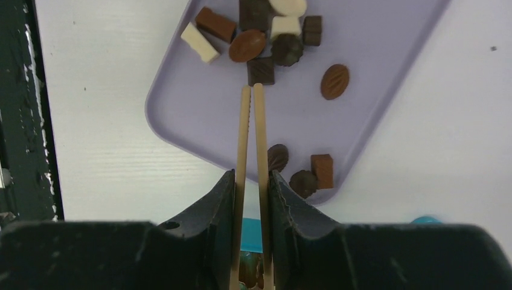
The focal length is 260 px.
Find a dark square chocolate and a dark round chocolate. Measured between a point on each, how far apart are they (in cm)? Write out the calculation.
Dark square chocolate: pixel (260, 66), depth ≈ 24.5 cm
Dark round chocolate: pixel (303, 180), depth ≈ 26.3 cm
Difference in the image plane ≈ 11.9 cm
Depth difference = 26.3 - 24.5 = 1.8 cm
Total distance = √(difference in the image plane² + depth difference²) = √(11.9² + 1.8²) = 12.0 cm
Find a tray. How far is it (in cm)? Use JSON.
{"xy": [375, 30], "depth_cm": 26.0}
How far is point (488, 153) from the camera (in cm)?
29.5
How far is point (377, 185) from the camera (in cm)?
29.5
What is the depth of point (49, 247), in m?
0.032
